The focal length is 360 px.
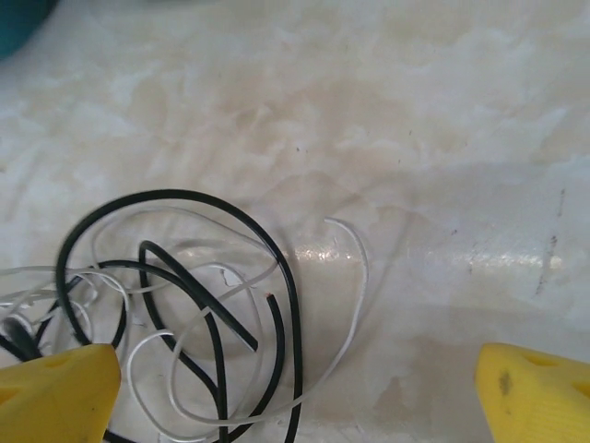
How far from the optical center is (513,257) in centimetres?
12.7

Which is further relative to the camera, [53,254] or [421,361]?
[53,254]

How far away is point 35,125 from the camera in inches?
7.08

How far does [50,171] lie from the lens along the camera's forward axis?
0.176m

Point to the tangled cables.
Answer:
(198, 315)

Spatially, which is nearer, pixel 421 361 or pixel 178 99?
pixel 421 361

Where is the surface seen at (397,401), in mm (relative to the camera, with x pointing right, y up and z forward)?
(38, -65, 134)

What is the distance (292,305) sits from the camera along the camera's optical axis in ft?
0.467

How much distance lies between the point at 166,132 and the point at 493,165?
135 millimetres

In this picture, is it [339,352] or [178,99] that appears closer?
[339,352]

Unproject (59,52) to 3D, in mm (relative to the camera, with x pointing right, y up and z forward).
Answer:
(-117, 86, 178)

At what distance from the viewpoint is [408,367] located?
13.4 cm

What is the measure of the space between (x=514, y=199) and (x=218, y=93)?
0.409 ft

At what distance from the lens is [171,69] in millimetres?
163

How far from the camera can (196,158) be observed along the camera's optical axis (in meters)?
0.158

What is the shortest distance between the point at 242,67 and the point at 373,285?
0.346 ft

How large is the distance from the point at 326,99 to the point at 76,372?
12.2 centimetres

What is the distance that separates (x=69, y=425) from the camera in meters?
0.075
